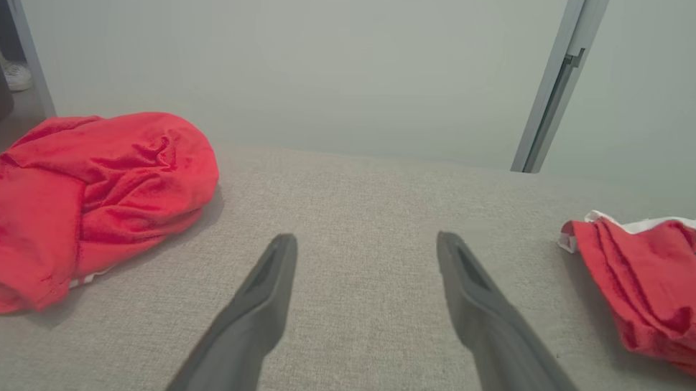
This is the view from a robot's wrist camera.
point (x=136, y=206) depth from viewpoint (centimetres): 26
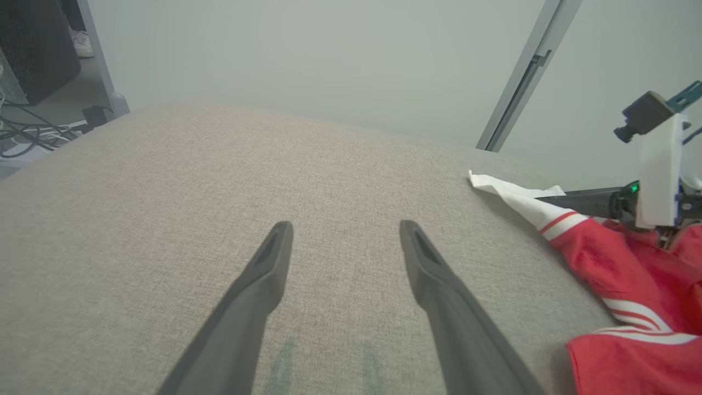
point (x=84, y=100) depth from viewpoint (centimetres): 118
